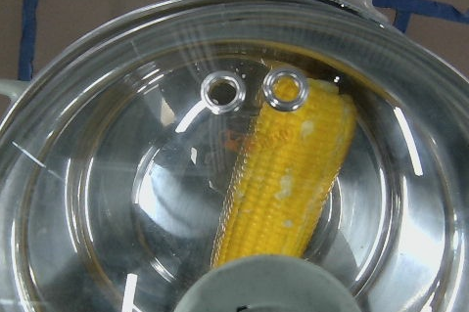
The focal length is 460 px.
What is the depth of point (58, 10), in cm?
29.8
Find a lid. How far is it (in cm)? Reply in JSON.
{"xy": [109, 173], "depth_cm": 24.8}
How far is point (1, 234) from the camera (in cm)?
19.5
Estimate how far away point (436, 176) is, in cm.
22.5
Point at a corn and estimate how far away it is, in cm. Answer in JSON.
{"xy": [291, 156], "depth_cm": 22.6}
